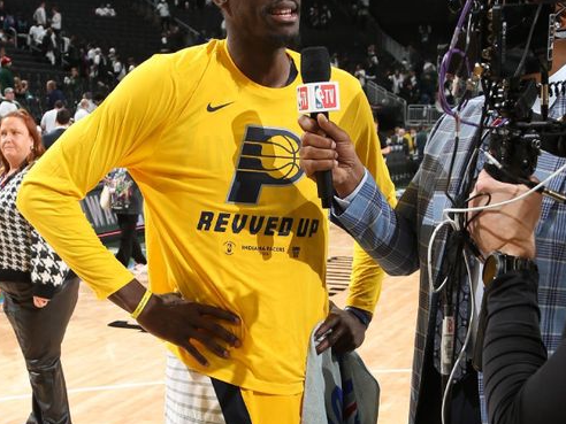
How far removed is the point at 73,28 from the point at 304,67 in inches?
924

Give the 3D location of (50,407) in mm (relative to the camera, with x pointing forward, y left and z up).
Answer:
(4593, 1197, -1005)

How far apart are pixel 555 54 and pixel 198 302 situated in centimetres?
94

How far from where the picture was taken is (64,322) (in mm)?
4553

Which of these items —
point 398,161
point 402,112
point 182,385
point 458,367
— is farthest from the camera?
point 402,112

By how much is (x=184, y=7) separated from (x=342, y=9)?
20.6ft

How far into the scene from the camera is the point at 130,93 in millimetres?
2055

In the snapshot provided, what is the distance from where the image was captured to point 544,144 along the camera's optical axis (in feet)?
4.72

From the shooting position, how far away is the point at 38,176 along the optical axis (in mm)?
2041

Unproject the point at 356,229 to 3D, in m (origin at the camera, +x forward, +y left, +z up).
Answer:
(1.96, -0.16, -0.04)

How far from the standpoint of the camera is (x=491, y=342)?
1293 mm

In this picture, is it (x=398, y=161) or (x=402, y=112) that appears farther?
(x=402, y=112)

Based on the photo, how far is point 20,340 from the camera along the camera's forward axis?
460 centimetres

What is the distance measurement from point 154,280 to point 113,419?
9.99 feet

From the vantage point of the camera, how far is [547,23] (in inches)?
61.2

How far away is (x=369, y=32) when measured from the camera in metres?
31.2

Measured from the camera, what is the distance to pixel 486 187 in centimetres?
140

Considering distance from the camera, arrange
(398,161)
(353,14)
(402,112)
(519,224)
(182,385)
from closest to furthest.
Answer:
1. (519,224)
2. (182,385)
3. (398,161)
4. (402,112)
5. (353,14)

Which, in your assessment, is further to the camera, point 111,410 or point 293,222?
point 111,410

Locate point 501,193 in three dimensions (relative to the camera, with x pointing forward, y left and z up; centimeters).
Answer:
(138, -33, 3)

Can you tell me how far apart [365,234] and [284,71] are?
510mm

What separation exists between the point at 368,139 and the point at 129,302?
0.78 m

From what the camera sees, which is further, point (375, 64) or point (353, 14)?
point (353, 14)
